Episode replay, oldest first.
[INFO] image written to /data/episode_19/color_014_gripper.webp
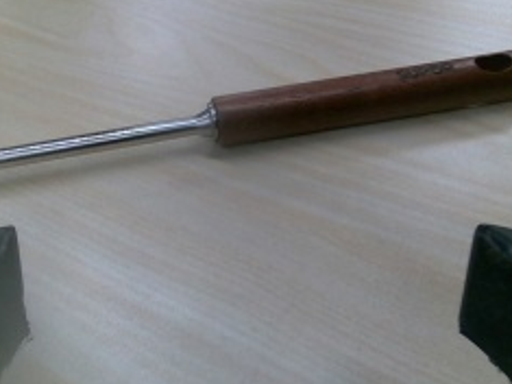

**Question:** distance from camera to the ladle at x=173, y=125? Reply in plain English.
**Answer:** In this image, the depth of the ladle at x=173, y=125 is roughly 16.9 cm.

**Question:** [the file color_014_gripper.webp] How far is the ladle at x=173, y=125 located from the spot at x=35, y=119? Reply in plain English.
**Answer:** The actual distance between the ladle at x=173, y=125 and the spot at x=35, y=119 is close to 5.7 cm.

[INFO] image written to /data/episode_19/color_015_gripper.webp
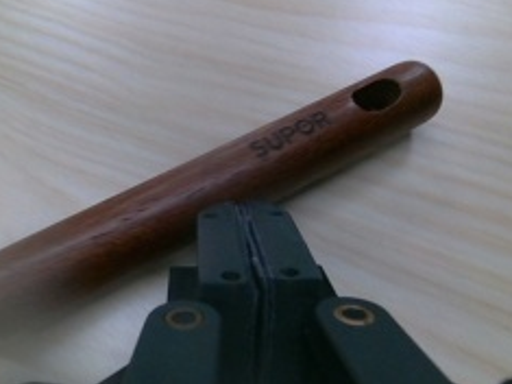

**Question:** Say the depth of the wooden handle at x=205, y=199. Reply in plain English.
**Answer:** In camera coordinates, the wooden handle at x=205, y=199 has a depth of 9.3 cm.

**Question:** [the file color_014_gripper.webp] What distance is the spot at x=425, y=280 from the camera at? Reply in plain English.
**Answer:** The depth of the spot at x=425, y=280 is 14.6 cm.

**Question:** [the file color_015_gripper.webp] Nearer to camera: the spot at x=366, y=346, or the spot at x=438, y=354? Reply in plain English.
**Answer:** Of the spot at x=438, y=354 and the spot at x=366, y=346, the one nearer the lens is the spot at x=366, y=346.

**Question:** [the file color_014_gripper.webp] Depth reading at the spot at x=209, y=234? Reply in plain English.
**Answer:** The spot at x=209, y=234 is at a depth of 15.1 cm.

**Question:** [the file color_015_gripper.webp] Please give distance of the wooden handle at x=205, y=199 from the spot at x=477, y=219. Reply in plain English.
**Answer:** Going straight from the wooden handle at x=205, y=199 to the spot at x=477, y=219 covers 7.7 cm.

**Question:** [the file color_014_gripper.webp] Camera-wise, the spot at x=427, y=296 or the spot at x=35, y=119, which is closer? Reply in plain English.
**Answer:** Comparing how far the spot at x=427, y=296 and the spot at x=35, y=119 are from the camera, the nearer is the spot at x=427, y=296.

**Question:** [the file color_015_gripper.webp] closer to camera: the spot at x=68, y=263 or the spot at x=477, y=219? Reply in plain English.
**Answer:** Of the two, the spot at x=68, y=263 and the spot at x=477, y=219, the one nearest the camera is the spot at x=68, y=263.

